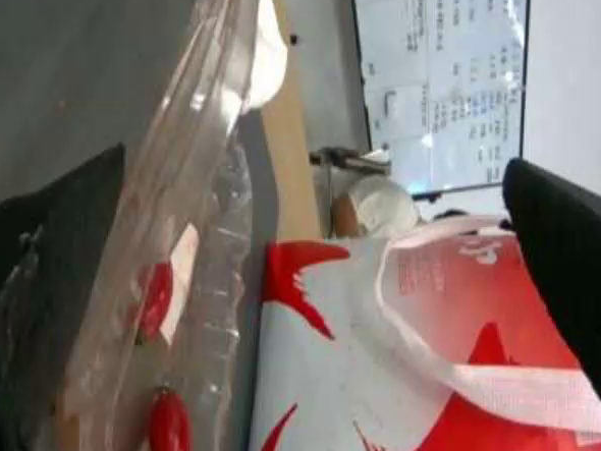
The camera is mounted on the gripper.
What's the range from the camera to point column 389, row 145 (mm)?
3065
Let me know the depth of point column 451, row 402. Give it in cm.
32.5
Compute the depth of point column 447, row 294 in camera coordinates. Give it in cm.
36.7
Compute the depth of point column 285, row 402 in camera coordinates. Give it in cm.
37.8
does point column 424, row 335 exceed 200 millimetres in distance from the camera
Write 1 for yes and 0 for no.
1
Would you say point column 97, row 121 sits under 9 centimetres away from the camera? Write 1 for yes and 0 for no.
0
